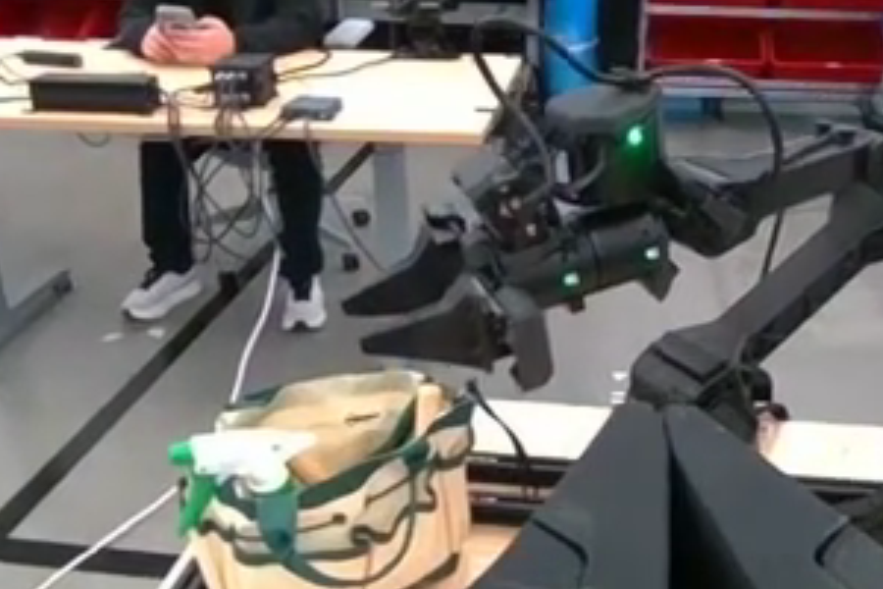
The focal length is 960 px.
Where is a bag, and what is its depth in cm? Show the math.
Position in the image: (316, 549)
Endpoints: (197, 522), (465, 484)
Apparent span = √((465 - 197)² + (522 - 484)²) = 271 px
Physical span ≈ 18.9 cm
Depth = focal length × physical span / apparent span = 960 × 18.9 / 271 = 67.0 cm
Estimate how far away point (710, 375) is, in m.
0.72
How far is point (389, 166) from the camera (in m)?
2.71
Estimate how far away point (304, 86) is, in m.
2.30
